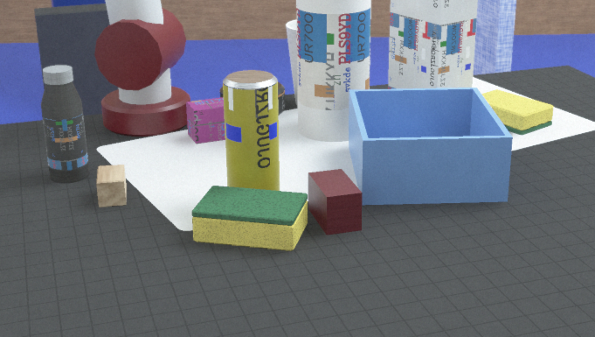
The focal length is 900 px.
measured depth of the point at column 196, row 225: 83.2 cm
the bottle located at column 64, row 126 z distance from camera: 95.1 cm
excess range of the box located at column 432, row 31 relative to the sponge located at column 250, row 217: 28.9 cm
distance from camera to the block located at column 335, row 201: 84.1 cm
farther target (the point at column 292, row 99, the point at column 255, row 225): The point at column 292, row 99
the point at column 139, row 109 camera distance: 109.4 cm
